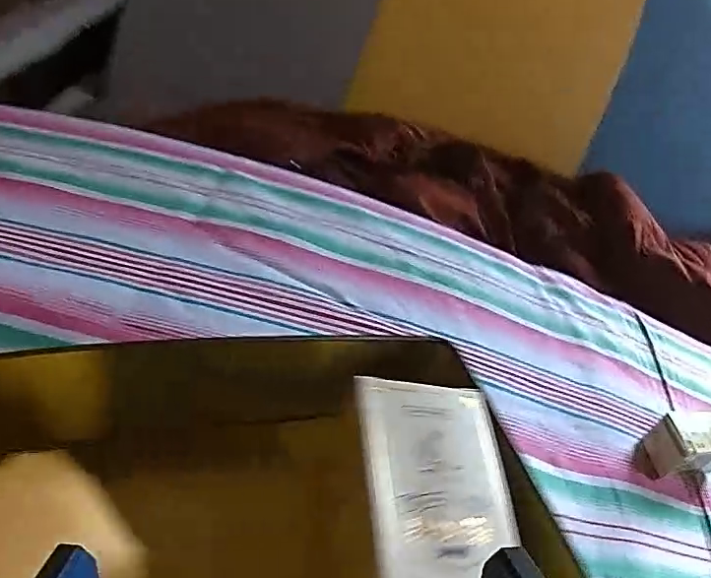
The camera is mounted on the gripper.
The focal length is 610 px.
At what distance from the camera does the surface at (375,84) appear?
I'd estimate 0.885 m.
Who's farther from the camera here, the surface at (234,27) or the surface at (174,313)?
The surface at (234,27), I'd say.
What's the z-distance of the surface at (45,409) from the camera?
About 0.201 m.
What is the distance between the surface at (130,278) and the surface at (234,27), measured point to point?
It's about 0.674 m.
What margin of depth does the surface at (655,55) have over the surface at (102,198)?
Depth difference is 0.511 m.
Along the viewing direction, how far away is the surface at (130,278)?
Roughly 0.302 m from the viewpoint.
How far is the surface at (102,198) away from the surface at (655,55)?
Looks like 0.890 m.
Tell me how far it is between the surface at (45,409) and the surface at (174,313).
0.100 m or so.
